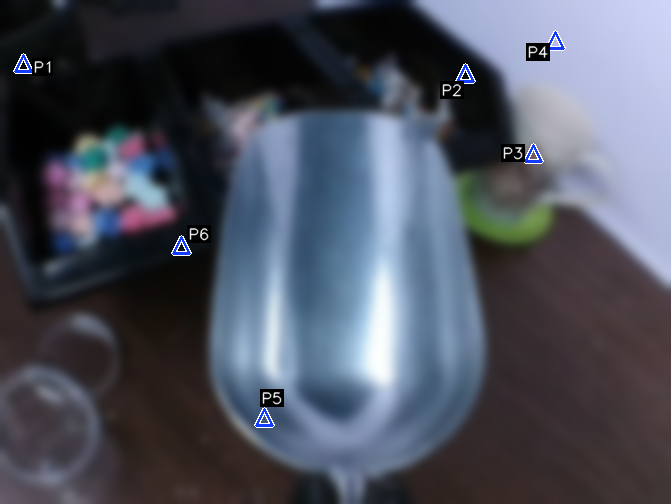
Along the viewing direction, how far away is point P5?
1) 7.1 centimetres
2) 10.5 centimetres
2)
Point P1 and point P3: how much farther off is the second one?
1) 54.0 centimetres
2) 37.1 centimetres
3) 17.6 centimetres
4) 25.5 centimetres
3)
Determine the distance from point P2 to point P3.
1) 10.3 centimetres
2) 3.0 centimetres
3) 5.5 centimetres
1)
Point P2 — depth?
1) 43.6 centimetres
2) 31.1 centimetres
1)
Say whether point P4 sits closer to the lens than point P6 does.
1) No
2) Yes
1)
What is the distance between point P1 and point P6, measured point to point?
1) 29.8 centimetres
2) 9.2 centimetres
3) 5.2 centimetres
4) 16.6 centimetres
4)
